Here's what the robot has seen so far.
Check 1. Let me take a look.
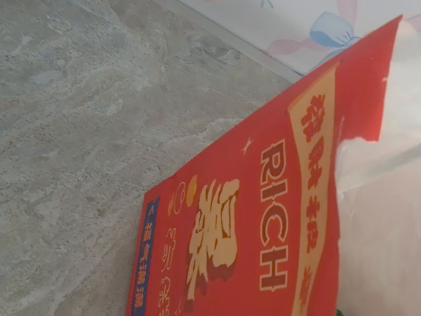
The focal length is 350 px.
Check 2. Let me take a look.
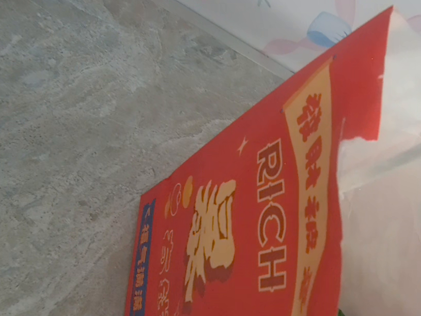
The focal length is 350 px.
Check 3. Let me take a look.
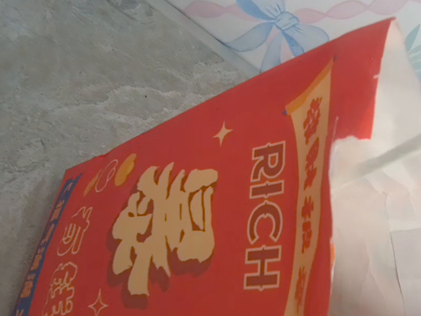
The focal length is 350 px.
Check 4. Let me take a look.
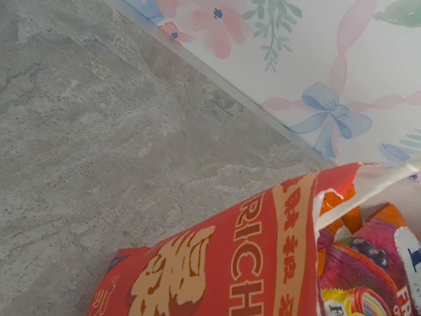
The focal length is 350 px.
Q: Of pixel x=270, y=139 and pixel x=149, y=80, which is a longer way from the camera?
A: pixel x=270, y=139
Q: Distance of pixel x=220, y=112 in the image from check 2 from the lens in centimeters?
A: 42.3
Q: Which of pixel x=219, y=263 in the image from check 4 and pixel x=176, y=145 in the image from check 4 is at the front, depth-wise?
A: pixel x=219, y=263 in the image from check 4
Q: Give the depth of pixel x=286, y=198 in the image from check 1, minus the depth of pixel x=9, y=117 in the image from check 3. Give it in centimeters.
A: -21.1
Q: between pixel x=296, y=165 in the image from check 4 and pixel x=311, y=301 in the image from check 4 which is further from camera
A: pixel x=296, y=165 in the image from check 4
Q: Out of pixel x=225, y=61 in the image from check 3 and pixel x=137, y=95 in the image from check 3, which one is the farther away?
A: pixel x=225, y=61 in the image from check 3
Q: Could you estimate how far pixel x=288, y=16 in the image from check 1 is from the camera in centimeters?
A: 46.9
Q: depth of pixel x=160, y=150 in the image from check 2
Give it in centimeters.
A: 37.5
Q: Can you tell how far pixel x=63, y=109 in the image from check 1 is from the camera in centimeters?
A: 36.0
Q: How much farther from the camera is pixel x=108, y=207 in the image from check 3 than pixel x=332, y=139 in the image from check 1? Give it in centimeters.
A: 12.9
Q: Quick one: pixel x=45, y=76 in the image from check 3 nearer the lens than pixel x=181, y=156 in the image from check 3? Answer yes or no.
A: no
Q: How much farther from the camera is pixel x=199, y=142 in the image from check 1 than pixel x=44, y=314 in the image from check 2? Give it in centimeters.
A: 11.1
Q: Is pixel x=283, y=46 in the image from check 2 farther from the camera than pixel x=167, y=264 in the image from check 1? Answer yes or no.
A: yes
